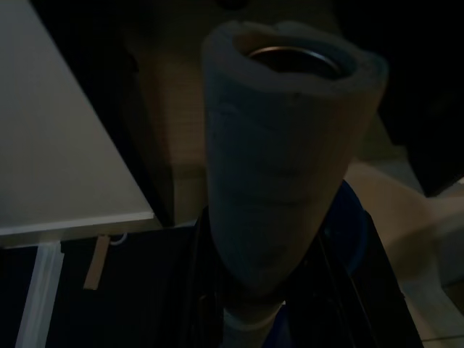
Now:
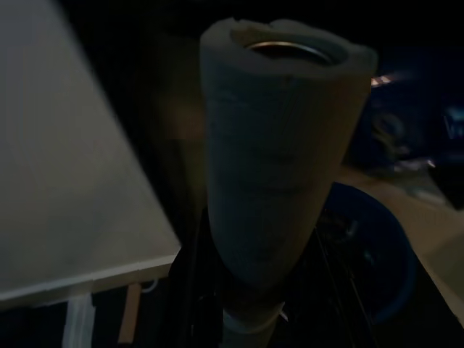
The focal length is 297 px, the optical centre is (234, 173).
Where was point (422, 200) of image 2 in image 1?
[395, 186]
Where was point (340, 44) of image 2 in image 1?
on the gripper
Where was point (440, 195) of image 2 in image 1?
[413, 183]
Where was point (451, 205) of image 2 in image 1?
[421, 194]
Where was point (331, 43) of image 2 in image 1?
on the gripper
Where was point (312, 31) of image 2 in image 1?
on the gripper
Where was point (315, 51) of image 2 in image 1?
on the gripper
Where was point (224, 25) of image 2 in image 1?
on the gripper
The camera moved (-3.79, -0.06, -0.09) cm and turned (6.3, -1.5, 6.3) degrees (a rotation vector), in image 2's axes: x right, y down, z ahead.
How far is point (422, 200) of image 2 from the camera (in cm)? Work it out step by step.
In image 1: (395, 186)
Lens distortion: small
Corrected for the turn = (395, 186) rotated by (-6.3, 1.5, -6.3) degrees = (409, 201)
Parallax in x = 409 - 422 = -13 px
Pixels from centre = 409 - 234 = 175 px
Depth = (focal length × move right - pixels from centre × move ahead) / parallax = (297 × (-3.79) - 175 × (-0.09)) / (-13) = (-1125.63 - (-15.75)) / (-13) = -1109.88 / (-13) = 85.4 cm
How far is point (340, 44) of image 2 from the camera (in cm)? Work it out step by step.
In image 1: it moves with the camera, so can't triangulate
Estimated depth ≈ 6.3 cm
